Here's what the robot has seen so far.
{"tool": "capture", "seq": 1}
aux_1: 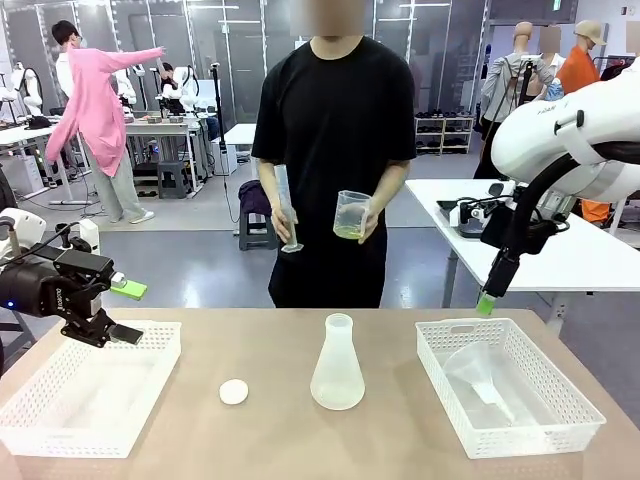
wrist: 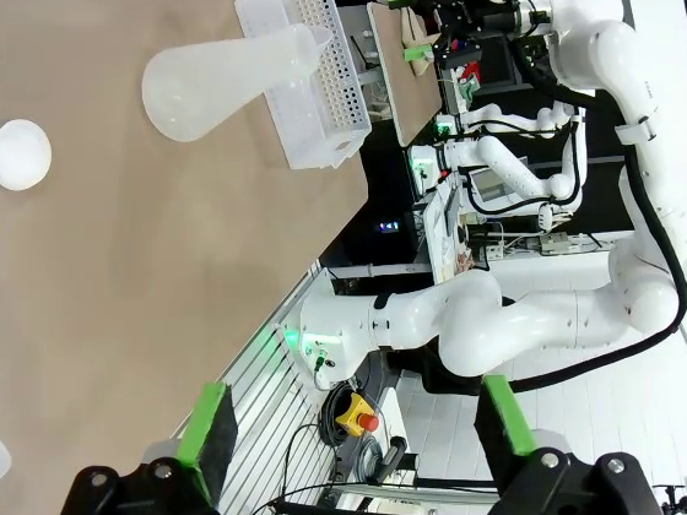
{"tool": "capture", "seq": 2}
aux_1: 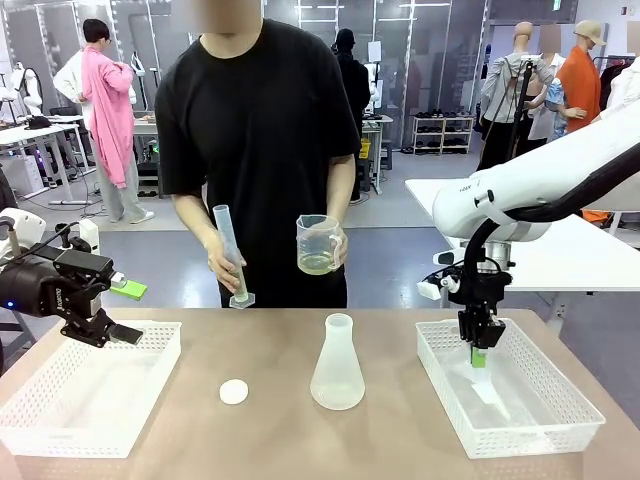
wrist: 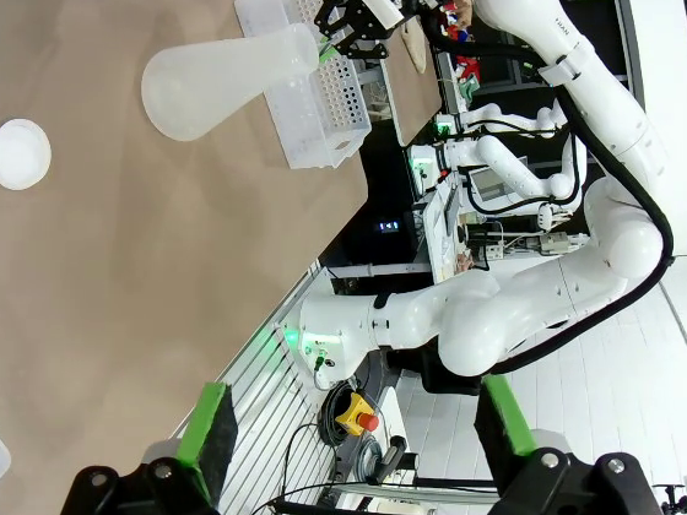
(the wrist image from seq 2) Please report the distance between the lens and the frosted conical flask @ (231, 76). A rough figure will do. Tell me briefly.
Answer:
The depth of the frosted conical flask @ (231, 76) is 0.4 m.
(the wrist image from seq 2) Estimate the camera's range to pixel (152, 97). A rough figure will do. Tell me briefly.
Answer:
The range from the camera to pixel (152, 97) is 0.4 m.
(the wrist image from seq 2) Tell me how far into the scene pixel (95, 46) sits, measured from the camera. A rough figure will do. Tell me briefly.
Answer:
The z-distance from the camera to pixel (95, 46) is 0.3 m.
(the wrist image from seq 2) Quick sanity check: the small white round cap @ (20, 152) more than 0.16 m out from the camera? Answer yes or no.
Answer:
yes
